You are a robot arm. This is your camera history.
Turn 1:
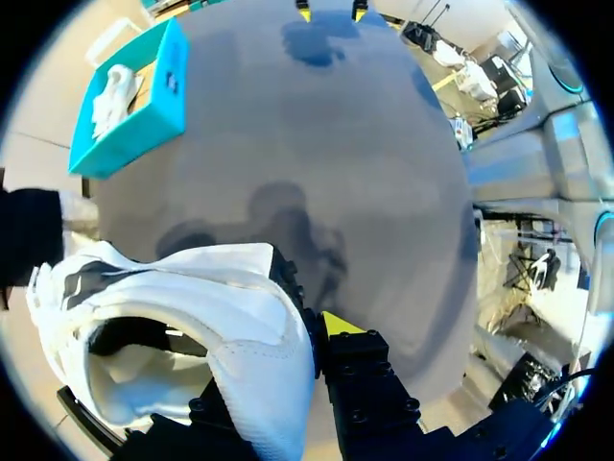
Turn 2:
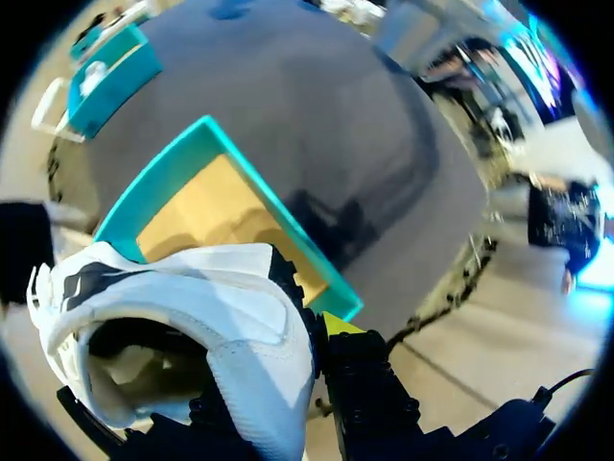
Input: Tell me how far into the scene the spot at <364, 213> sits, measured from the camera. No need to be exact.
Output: Maybe 17 in.
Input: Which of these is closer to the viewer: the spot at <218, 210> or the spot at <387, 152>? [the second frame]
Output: The nearer one is the spot at <218, 210>.
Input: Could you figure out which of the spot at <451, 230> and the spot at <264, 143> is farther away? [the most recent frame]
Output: That would be the spot at <451, 230>.
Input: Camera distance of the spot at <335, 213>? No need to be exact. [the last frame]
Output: About 16 in from the camera.
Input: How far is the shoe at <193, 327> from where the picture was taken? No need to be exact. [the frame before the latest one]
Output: Somewhere near 2 in.
